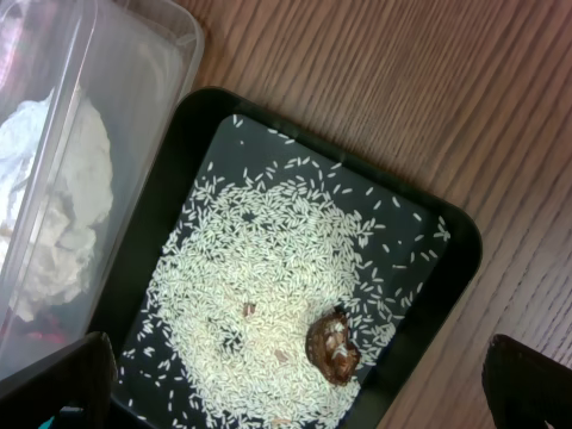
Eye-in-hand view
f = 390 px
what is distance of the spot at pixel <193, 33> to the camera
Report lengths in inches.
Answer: Around 10 inches.
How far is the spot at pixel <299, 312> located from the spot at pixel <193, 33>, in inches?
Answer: Around 8 inches.
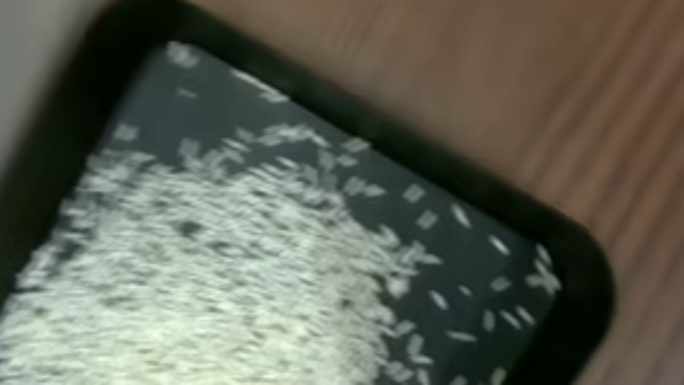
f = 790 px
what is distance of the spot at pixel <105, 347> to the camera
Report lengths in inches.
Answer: Around 11 inches.
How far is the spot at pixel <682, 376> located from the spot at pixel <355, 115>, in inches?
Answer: Around 5 inches.
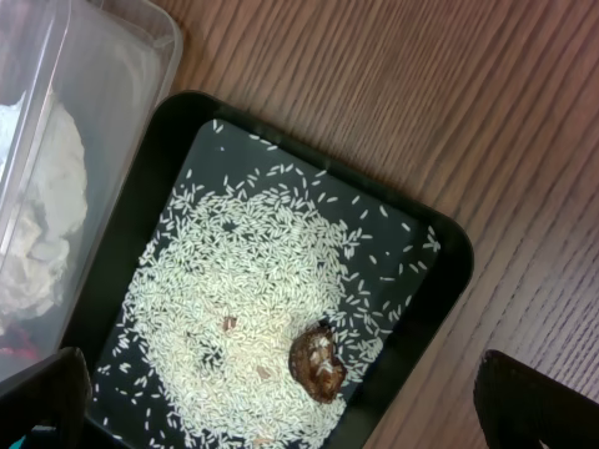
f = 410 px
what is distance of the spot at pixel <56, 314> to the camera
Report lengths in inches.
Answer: Around 11 inches.
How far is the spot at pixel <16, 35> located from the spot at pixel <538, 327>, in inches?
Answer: Around 15 inches.
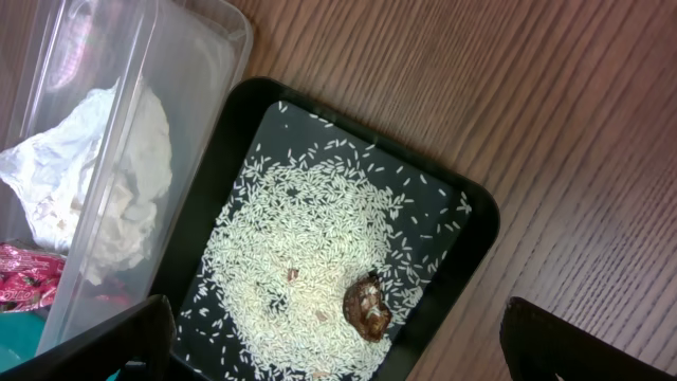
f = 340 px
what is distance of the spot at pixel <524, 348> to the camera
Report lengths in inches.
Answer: Around 3 inches.
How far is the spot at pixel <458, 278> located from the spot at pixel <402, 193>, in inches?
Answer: Around 3 inches.
